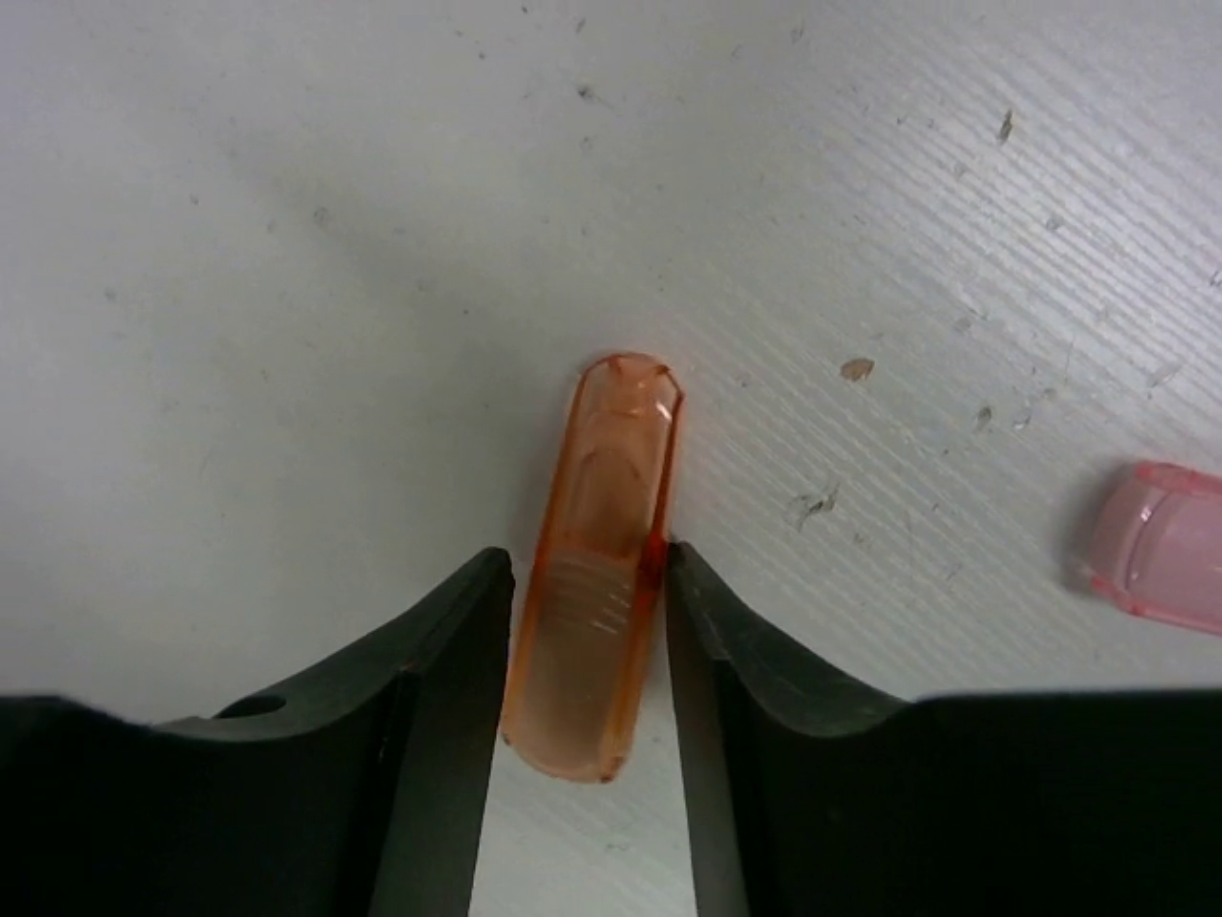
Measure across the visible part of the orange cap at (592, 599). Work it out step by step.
Real span ≈ 8.9 cm
Edges: (555, 777), (643, 356)
Span in the image = √((643 - 555)² + (777 - 356)²) = 430 px
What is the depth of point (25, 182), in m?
0.15
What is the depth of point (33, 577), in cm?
17.3
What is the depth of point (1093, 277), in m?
0.13
